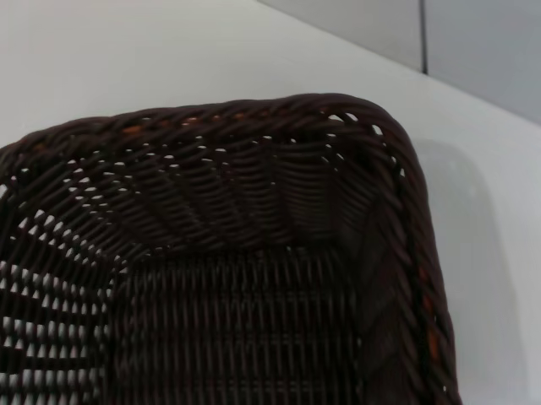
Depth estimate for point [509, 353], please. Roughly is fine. ~26cm
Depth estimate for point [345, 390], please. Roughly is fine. ~26cm
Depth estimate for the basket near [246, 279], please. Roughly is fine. ~30cm
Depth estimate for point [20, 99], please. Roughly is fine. ~41cm
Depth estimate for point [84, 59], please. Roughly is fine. ~41cm
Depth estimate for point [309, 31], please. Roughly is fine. ~36cm
